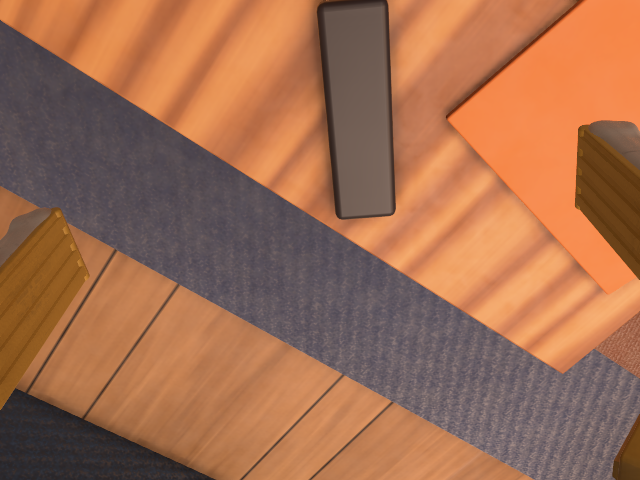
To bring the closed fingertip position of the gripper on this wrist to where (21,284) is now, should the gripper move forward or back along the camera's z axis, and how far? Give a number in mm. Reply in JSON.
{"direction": "back", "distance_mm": 22}

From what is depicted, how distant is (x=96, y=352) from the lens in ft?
4.044

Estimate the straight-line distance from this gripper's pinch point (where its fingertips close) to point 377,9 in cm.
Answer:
28.3

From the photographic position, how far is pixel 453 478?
140.8 centimetres

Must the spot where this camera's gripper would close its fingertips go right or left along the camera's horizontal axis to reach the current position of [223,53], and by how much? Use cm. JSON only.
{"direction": "left", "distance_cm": 7.0}

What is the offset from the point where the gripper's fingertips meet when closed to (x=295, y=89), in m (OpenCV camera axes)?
(-0.017, -0.104, 0.285)

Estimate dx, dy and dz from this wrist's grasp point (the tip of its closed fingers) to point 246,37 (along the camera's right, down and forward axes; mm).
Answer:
(-52, -138, 266)

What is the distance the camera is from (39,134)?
98.5 centimetres

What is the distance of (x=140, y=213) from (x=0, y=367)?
3.124 ft

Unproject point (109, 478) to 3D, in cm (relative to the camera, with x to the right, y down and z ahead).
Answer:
(-44.2, 50.1, 126.3)

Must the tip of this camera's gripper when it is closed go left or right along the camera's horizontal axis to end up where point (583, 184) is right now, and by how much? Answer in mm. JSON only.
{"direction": "right", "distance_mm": 71}

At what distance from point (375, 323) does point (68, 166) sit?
623 mm

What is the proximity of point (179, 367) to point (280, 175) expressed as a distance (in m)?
0.860

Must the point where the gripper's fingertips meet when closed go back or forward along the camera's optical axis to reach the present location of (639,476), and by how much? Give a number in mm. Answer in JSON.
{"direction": "back", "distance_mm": 100}

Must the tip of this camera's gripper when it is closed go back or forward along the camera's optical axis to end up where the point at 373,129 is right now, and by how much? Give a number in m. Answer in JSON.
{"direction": "forward", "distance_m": 0.281}

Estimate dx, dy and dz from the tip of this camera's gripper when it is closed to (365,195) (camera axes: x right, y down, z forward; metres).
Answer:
(0.038, -0.026, 0.309)

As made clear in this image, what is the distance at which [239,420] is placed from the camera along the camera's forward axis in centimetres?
132.4

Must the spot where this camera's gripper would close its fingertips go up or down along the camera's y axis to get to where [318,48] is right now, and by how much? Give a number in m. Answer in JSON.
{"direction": "up", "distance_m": 0.131}

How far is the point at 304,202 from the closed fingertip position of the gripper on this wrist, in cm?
33.4

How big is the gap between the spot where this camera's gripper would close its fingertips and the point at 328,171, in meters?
0.322
